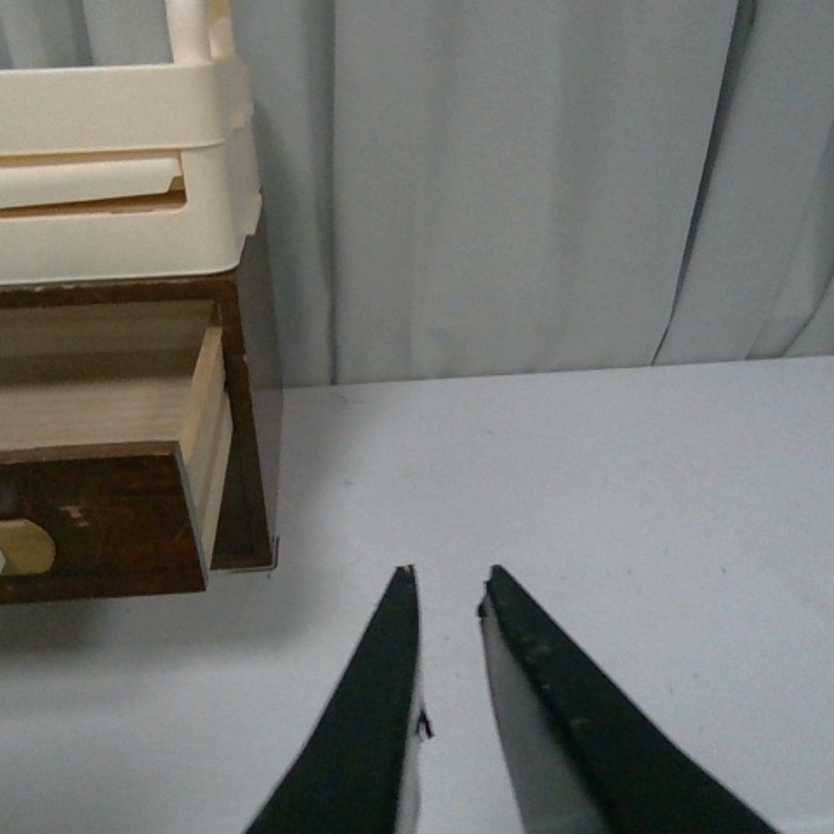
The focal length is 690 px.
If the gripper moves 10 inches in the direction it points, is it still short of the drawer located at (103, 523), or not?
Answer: No
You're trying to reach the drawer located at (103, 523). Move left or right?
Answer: My answer: left.
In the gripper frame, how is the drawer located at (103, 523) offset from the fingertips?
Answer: Shift 4.6 inches to the left, 4.3 inches down and 5.9 inches forward.
